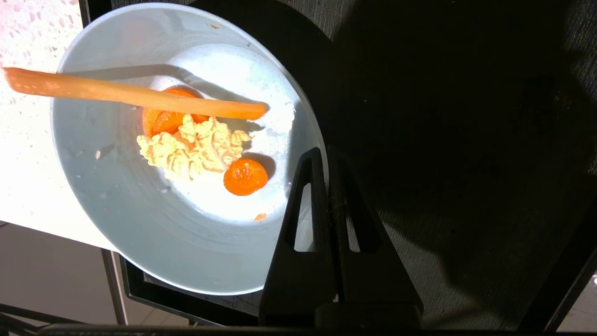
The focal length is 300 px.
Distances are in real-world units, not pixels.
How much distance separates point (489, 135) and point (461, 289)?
8.9cm

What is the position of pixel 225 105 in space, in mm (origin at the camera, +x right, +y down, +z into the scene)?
(-32, -28, 132)

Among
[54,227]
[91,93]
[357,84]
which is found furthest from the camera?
[54,227]

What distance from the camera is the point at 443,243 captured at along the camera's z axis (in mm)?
161

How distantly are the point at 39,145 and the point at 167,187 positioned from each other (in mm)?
116

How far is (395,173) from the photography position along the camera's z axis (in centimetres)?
15.4

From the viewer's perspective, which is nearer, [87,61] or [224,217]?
[87,61]

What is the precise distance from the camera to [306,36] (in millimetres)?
141

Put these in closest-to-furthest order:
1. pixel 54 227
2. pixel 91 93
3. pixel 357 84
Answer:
pixel 91 93, pixel 357 84, pixel 54 227

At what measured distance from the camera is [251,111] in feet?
0.460

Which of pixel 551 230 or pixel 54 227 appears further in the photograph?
pixel 54 227

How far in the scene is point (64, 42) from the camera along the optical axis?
173 mm

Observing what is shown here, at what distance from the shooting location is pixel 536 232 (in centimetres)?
14.6

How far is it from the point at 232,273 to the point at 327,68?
10.8 centimetres

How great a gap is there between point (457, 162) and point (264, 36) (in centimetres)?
11.2

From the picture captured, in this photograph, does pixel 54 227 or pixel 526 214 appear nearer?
pixel 526 214

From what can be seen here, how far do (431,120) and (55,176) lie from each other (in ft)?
0.815

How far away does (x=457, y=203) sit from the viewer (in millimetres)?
152

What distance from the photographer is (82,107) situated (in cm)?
13.6

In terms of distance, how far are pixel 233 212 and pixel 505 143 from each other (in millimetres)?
140

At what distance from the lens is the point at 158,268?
0.141 m

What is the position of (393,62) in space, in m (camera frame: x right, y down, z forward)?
(0.044, -0.049, 0.136)

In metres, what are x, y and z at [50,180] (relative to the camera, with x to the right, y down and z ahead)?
(-0.179, 0.008, 0.217)
